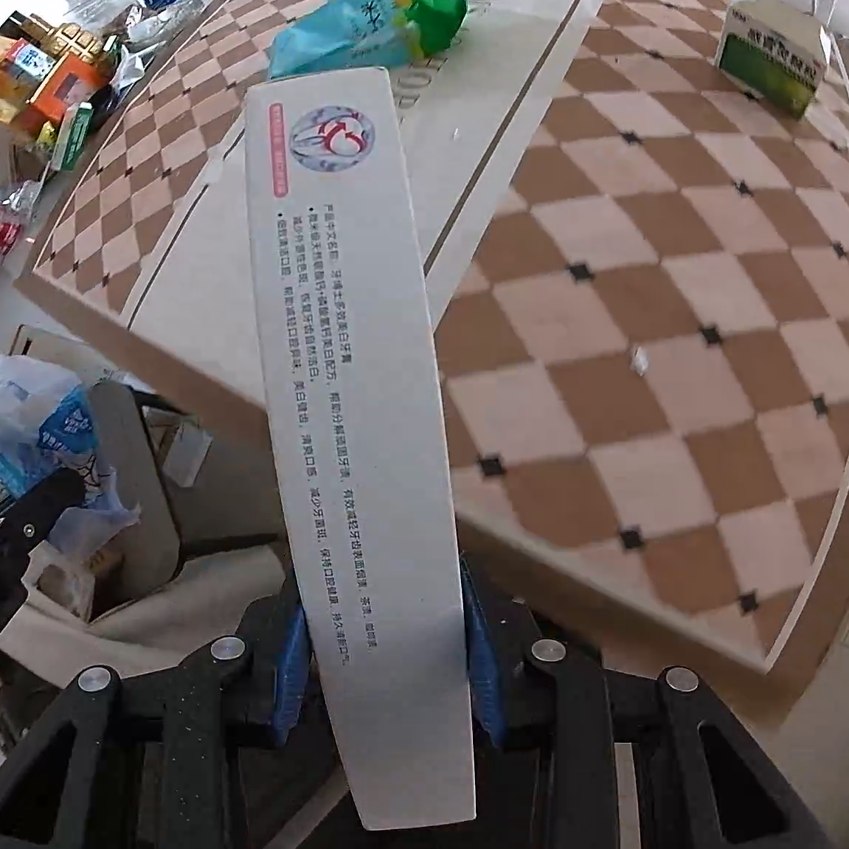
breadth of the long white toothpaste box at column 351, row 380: 4 centimetres.
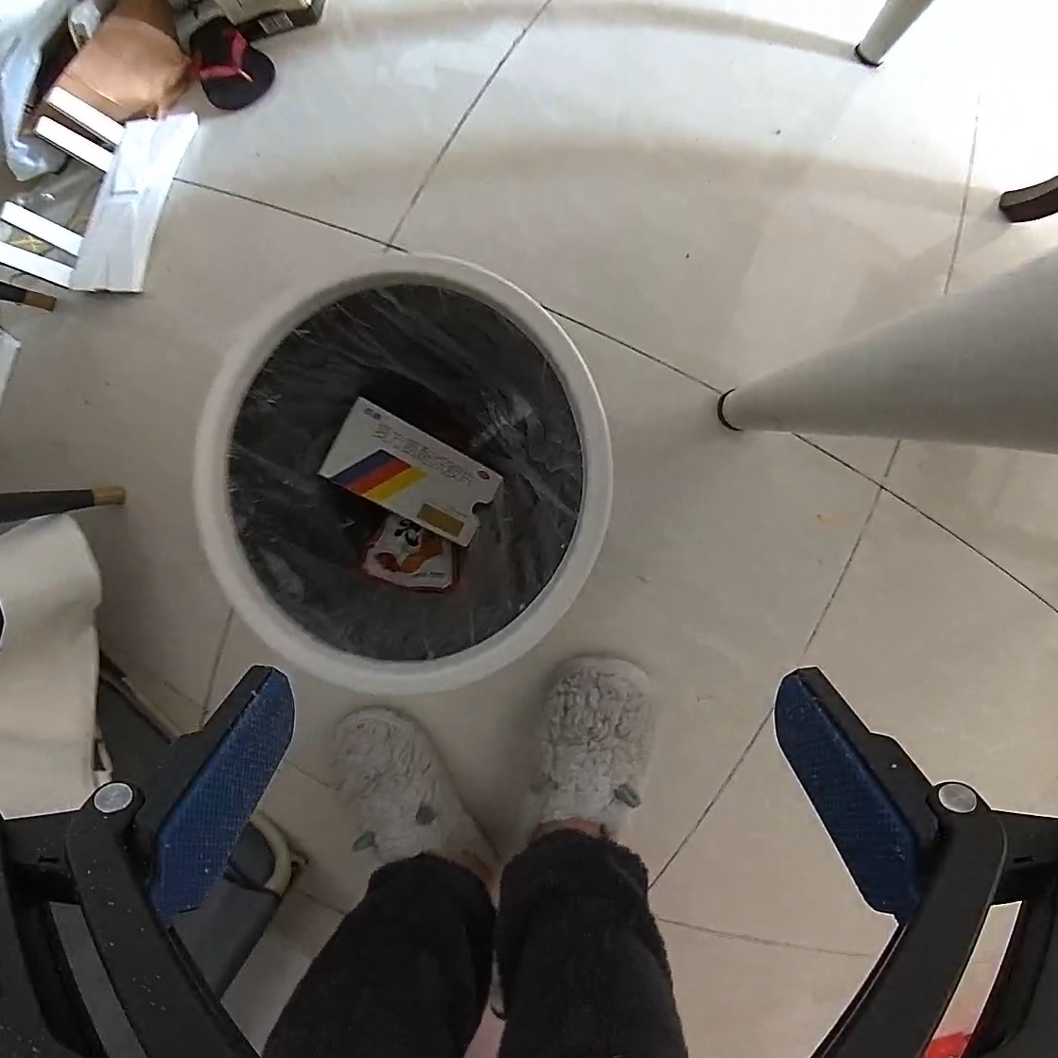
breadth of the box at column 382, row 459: 7 centimetres.
